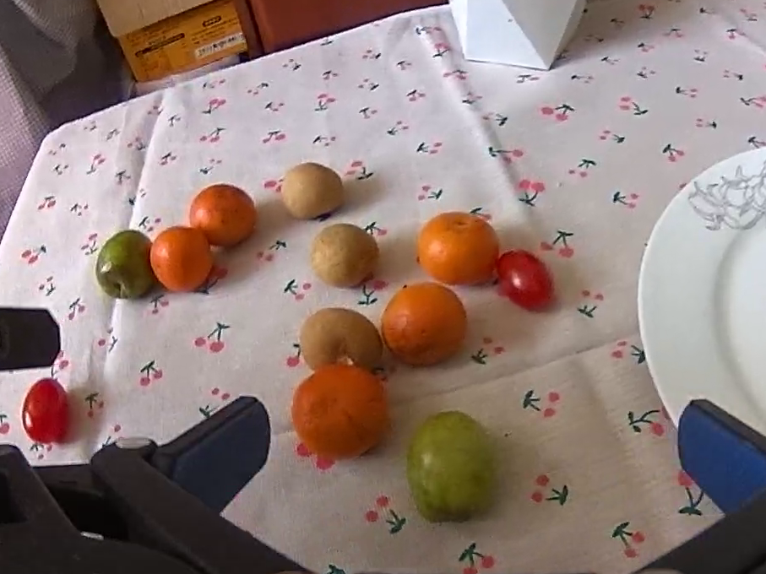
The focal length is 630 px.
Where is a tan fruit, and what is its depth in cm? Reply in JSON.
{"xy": [339, 337], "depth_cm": 22.3}
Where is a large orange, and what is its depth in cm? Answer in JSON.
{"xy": [341, 408], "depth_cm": 20.1}
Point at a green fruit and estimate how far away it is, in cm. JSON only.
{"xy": [451, 466], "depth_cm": 18.8}
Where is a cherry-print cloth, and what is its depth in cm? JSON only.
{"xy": [567, 94], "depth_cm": 34.8}
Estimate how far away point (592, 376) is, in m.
0.23
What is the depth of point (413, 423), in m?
0.22
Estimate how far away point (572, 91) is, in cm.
35.2
